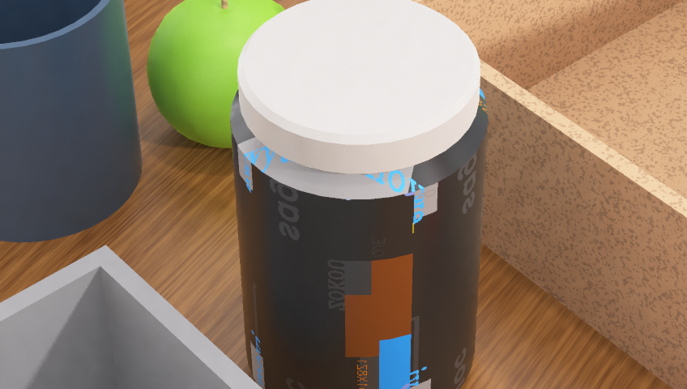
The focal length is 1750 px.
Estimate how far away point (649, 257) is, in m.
0.570
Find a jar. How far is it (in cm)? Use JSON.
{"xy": [359, 196], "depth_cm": 50.3}
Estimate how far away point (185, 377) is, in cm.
52.1
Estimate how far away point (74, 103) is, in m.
0.615
